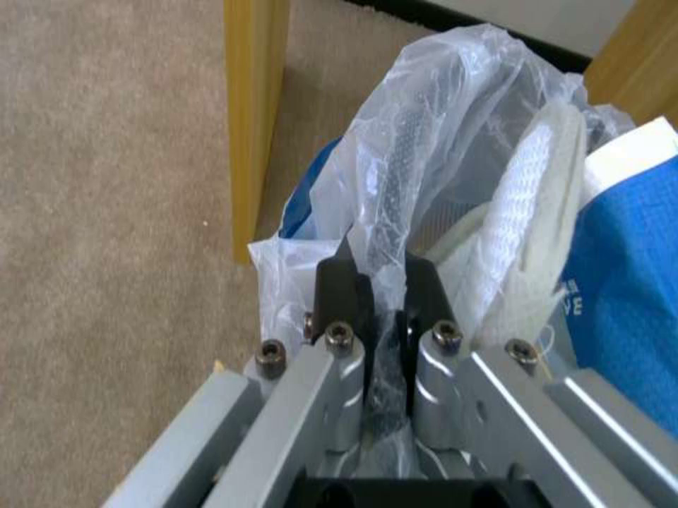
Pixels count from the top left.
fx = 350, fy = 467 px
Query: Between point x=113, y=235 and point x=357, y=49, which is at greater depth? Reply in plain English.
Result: Point x=357, y=49.
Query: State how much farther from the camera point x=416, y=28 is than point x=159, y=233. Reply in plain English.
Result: Roughly 0.398 m.
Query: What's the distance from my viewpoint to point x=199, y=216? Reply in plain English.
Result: It's roughly 0.549 m from the lens.
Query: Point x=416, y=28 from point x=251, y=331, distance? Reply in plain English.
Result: roughly 0.765 m
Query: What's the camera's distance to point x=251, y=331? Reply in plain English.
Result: 0.494 m.
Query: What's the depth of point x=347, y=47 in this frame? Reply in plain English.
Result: Roughly 0.816 m.
